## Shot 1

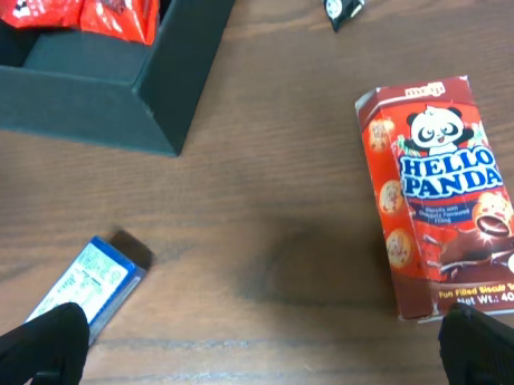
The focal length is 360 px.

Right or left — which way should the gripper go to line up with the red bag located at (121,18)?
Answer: Left
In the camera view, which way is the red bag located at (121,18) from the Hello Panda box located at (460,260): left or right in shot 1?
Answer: Left
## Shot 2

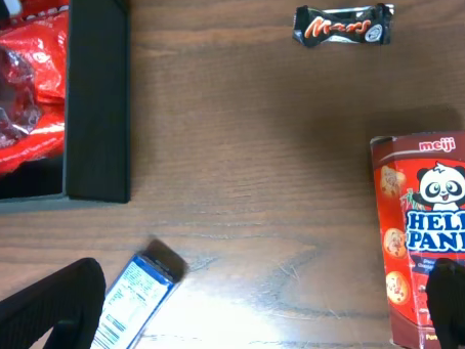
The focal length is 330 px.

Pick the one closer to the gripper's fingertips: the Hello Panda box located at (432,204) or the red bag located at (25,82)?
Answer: The Hello Panda box
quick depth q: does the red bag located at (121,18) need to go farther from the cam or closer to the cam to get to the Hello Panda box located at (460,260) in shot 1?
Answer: Closer
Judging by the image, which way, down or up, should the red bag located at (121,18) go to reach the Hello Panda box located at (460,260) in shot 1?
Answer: Down
